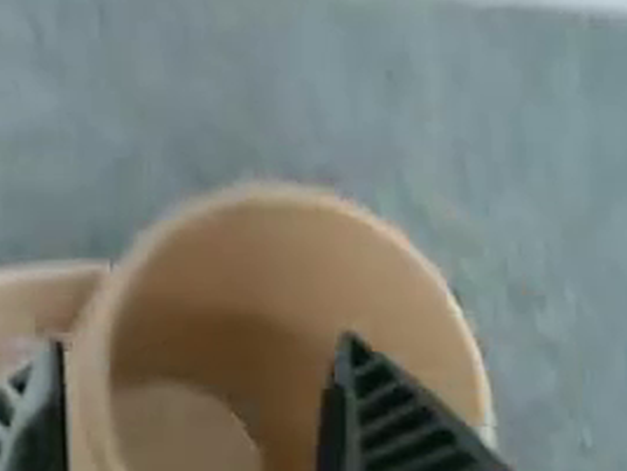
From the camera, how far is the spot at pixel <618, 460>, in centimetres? 43.8 cm from the camera.
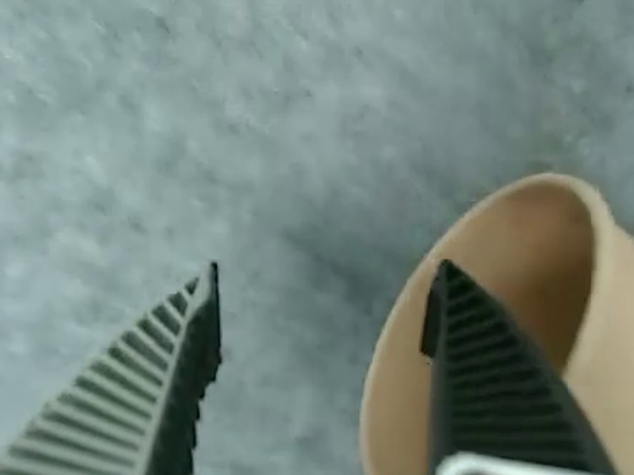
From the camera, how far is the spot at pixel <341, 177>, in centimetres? 17.0 cm from the camera.
